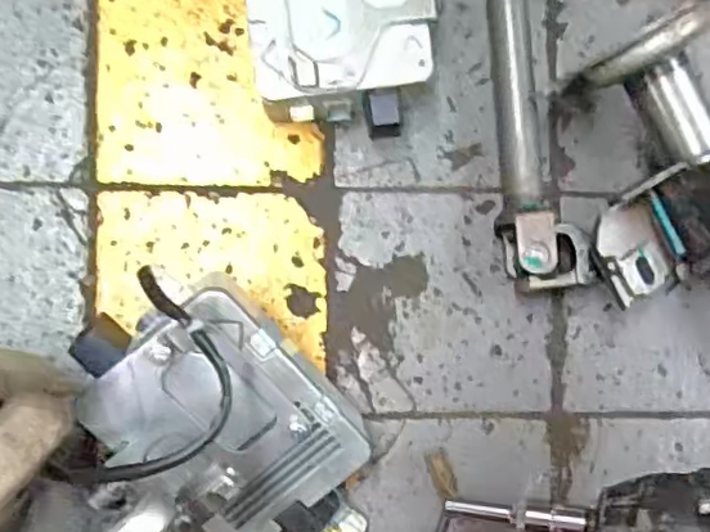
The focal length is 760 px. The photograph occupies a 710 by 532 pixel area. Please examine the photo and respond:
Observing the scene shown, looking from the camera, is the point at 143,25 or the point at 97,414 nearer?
the point at 97,414

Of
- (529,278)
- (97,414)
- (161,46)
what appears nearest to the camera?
(97,414)

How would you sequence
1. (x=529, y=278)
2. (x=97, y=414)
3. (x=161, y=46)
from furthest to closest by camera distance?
(x=161, y=46), (x=529, y=278), (x=97, y=414)

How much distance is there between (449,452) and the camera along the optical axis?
0.49 metres

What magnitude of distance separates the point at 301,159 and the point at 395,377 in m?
0.16

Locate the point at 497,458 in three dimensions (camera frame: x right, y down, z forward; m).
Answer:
(0.095, 0.129, 0.489)

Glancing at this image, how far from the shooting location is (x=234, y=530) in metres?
0.44

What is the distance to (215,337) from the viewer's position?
15.74 inches

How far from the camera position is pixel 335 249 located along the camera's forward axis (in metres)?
0.51

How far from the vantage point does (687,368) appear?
1.660 feet

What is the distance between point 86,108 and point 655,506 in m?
0.42

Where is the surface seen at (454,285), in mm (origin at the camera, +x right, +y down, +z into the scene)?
(67, 15, 503)

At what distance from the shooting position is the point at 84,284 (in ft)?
1.65

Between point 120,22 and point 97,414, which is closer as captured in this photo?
point 97,414

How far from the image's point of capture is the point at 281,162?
514mm

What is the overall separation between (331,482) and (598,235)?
219 millimetres

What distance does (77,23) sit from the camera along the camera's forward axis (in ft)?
1.73

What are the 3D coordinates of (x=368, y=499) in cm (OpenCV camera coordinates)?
(0.9, 15.4, 48.2)

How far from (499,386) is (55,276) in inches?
11.70

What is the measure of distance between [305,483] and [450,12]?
1.075ft

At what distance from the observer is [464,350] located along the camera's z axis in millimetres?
498

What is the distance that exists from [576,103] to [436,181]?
0.11 metres
